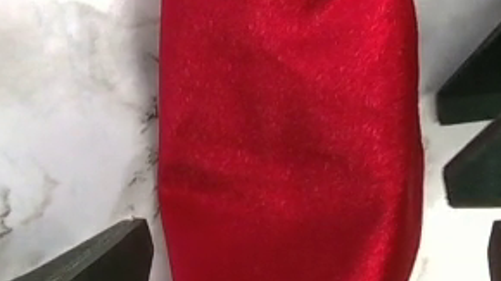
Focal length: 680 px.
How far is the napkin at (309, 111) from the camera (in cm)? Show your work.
Real size ≈ 7.1 cm
Edges: (159, 111), (418, 111)
Size in pixels = 418 − 159 = 259 px
Depth = focal length × real size / size in pixels = 680 × 7.1 / 259 = 18.6 cm
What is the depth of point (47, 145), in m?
0.176
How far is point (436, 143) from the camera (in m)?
0.243
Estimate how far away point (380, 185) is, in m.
0.184
